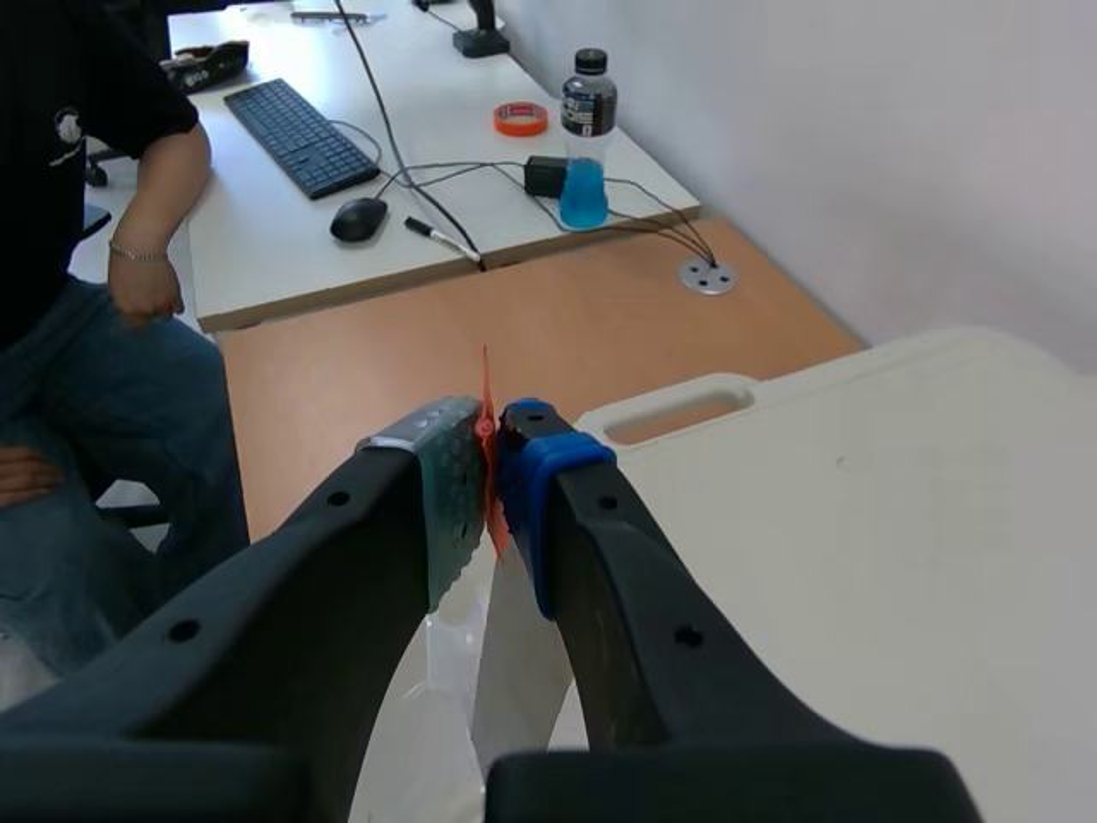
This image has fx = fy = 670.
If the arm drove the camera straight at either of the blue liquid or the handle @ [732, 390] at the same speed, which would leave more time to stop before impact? the blue liquid
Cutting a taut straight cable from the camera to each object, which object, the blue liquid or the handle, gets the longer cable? the blue liquid
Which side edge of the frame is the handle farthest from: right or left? left
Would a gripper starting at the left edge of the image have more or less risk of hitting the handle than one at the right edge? less
